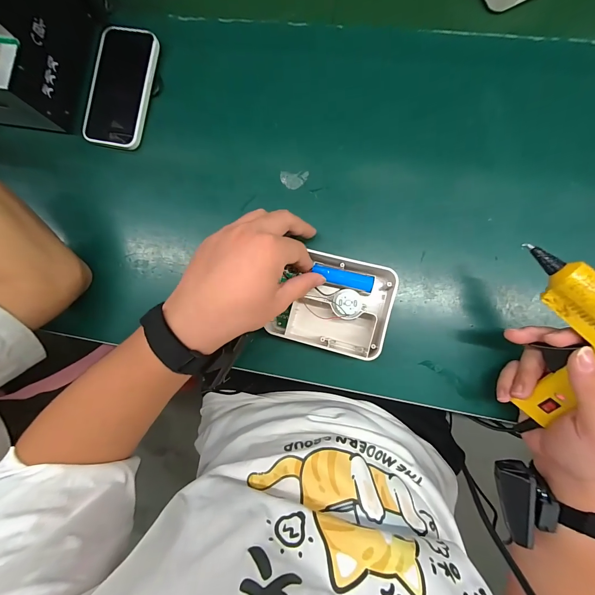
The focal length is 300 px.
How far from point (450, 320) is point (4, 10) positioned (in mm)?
569

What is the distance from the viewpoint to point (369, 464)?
1.145 feet

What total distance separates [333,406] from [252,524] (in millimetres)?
184

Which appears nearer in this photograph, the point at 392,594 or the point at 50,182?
the point at 392,594

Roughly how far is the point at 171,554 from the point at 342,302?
255 millimetres

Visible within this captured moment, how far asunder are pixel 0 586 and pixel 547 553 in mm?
457

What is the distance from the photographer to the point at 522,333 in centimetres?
27.0

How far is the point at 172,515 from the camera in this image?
27.4 cm

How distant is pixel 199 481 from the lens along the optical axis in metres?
0.33

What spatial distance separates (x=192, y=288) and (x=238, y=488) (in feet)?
0.70

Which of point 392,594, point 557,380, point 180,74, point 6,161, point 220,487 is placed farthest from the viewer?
point 6,161

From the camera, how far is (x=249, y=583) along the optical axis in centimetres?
20.6

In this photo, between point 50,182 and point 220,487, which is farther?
point 50,182

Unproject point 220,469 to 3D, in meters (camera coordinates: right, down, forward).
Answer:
(-0.090, 0.201, 0.347)

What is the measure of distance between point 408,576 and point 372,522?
7.0 cm

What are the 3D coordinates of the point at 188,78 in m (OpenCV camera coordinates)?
(-0.144, -0.289, 0.391)

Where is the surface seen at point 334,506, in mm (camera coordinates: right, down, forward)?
(39, 220, 313)

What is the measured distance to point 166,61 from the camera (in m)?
0.39

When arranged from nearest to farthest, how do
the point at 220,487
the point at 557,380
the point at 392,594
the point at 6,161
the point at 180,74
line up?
the point at 392,594 → the point at 557,380 → the point at 220,487 → the point at 180,74 → the point at 6,161

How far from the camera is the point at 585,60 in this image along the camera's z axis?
335mm

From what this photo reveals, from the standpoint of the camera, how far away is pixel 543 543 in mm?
305

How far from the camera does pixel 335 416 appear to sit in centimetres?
39.2

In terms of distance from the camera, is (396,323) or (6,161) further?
(6,161)
